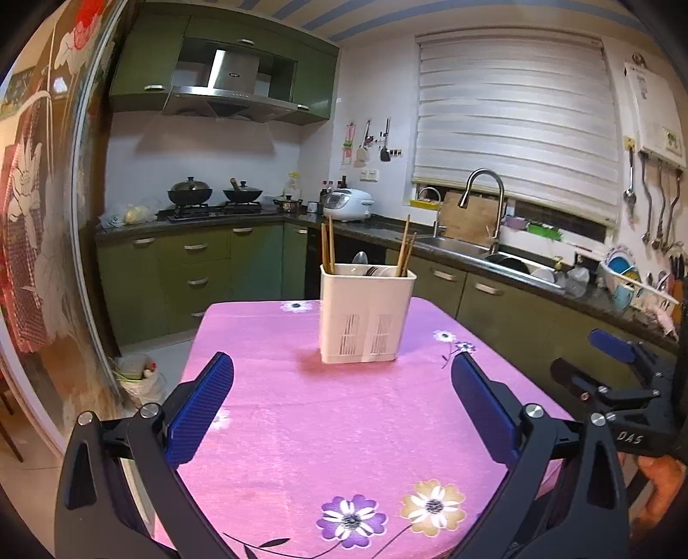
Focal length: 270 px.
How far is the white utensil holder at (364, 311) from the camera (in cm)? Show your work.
Actual size ~ 13.8 cm
Edges: (320, 313), (406, 315)
Apparent size = sqrt((406 - 320)**2 + (315 - 313)**2) = 86 px
Depth = focal length * actual size / apparent size = 270 * 13.8 / 86 = 43.3 cm
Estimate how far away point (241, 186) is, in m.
1.74
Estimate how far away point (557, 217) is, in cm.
108.3
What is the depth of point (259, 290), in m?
1.83
